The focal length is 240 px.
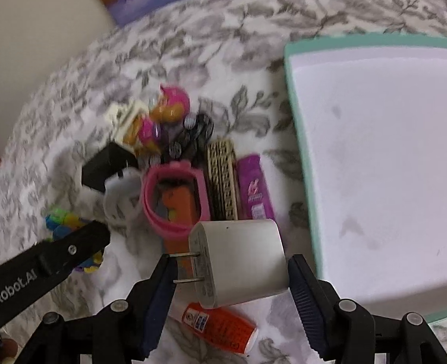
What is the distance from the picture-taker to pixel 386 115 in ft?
0.532

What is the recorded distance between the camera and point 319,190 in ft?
0.541

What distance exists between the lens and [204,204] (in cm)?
16.1

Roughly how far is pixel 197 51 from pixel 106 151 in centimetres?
16.7

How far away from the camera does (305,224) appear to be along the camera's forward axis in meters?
0.163

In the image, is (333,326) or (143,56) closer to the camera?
(333,326)

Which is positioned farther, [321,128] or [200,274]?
[321,128]

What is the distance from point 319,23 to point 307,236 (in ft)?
0.798

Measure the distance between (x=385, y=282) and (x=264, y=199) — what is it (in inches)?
4.17

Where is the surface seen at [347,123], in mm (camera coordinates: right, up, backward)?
(99, 49, -173)

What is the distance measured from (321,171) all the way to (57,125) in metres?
0.453

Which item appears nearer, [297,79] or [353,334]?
[353,334]

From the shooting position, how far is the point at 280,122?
200 millimetres

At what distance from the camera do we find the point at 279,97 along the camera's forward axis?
0.684 ft

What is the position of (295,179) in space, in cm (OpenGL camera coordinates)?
(5.4, 0.2, -17.8)

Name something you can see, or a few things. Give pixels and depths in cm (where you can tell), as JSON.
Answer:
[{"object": "teal-rimmed white tray", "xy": [301, 131], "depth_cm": 15.8}, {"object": "spinner", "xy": [64, 222]}, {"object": "white charger plug", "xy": [241, 262], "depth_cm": 10.6}, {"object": "orange glue bottle", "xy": [219, 326], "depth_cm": 14.0}]

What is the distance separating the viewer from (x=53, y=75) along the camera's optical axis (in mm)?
524

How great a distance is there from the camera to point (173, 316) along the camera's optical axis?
6.79 inches
